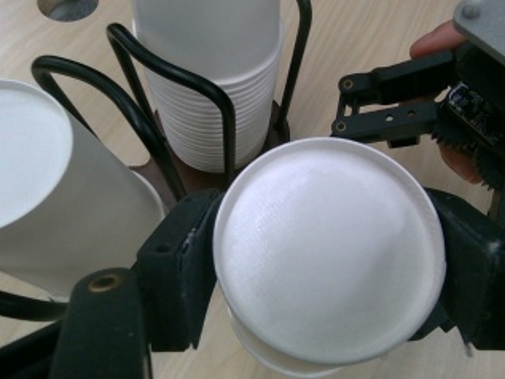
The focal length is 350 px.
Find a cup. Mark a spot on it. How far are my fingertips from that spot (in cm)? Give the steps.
Where the fingertips would meet: at (316, 210), depth ≈ 11.2 cm
Cup: at (56, 214), depth ≈ 10.7 cm
Ahead = object depth - fingertip depth = 10.7 - 11.2 = -0.5 cm
Right of the fingertips ≈ -8.2 cm
Down from the fingertips ≈ 0.1 cm
Distance = √(ahead² + right² + down²) = √((-0.5)² + (-8.2)² + 0.1²) = 8.2 cm
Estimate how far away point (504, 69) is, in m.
0.126
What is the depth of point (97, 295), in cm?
6.2
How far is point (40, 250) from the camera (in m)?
0.113
